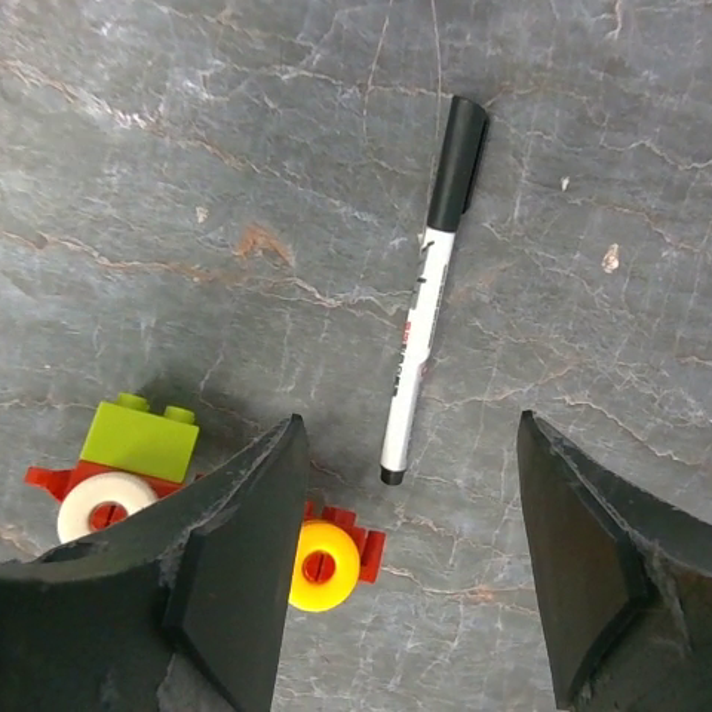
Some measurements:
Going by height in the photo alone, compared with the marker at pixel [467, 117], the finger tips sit lower.
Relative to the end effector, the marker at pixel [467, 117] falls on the right.
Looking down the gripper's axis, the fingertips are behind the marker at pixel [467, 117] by 104 mm.
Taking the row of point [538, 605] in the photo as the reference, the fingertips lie above it.
